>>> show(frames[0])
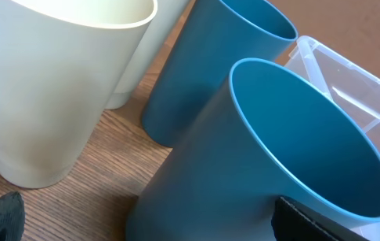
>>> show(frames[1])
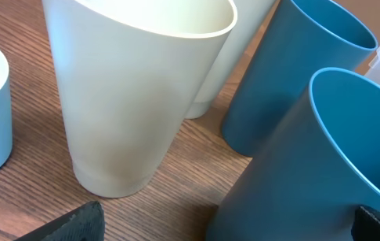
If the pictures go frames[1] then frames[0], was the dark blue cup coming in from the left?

no

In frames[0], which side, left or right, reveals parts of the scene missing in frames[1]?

right

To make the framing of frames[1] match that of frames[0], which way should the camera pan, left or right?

right

